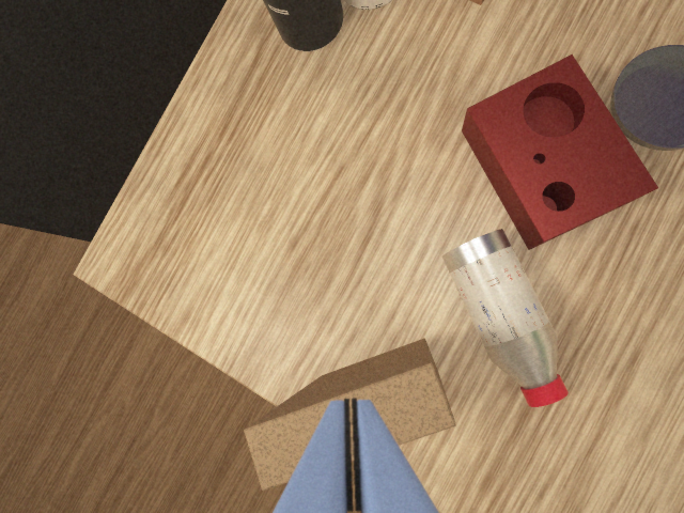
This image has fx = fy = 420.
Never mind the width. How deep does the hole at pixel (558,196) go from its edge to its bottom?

0.042 m

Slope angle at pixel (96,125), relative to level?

90 degrees

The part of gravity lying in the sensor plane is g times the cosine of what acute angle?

78 degrees

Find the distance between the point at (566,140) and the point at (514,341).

0.157 m

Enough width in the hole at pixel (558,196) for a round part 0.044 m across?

No

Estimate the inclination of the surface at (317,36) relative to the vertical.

0 degrees

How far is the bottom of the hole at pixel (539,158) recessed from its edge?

0.014 m

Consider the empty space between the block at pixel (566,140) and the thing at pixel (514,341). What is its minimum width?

0.017 m

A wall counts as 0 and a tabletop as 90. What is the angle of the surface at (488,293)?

69 degrees

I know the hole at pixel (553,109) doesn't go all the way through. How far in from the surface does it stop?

0.022 m

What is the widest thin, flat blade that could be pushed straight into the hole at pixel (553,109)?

0.044 m

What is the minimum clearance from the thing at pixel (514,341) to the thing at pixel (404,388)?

0.040 m

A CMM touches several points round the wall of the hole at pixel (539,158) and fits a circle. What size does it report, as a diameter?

0.009 m

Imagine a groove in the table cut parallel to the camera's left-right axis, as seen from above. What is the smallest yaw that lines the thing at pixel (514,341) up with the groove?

67 degrees

